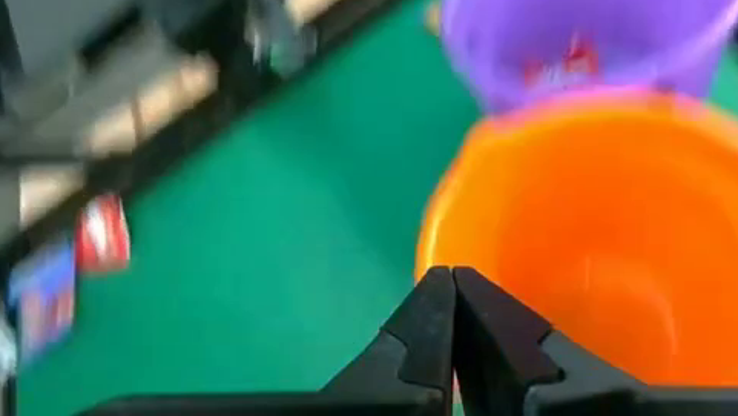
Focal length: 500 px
> What's the additional depth of the spot at pixel (100, 304) compared with the spot at pixel (543, 287)? [cm] Use a full sentence.
The extra depth of the spot at pixel (100, 304) over the spot at pixel (543, 287) is 21.3 cm.
> Looking at this photo, is the spot at pixel (286, 148) or the spot at pixel (689, 293) farther from where the picture was taken? Use a full sentence.
Between the spot at pixel (286, 148) and the spot at pixel (689, 293), the object deeper in the scene is the spot at pixel (286, 148).
> Looking at this photo, what's the depth of the spot at pixel (220, 372)? [cm] Use a full sentence.
The spot at pixel (220, 372) lies at roughly 42.7 cm from the camera.
> Please tell me the depth of the spot at pixel (309, 66) as seen from the camera. [cm] Use a full sentence.
The depth at the spot at pixel (309, 66) is 57.3 cm.
> If I'm looking through this camera, how far away is the spot at pixel (112, 260)? [cm] Use a full sentence.
The depth at the spot at pixel (112, 260) is 54.8 cm.
> If you stretched a string from the spot at pixel (286, 148) straight to the spot at pixel (100, 304), how long would it be? [cm] Use a full sentence.
In the real scene, the spot at pixel (286, 148) and the spot at pixel (100, 304) are separated by 24.7 cm, point to point.
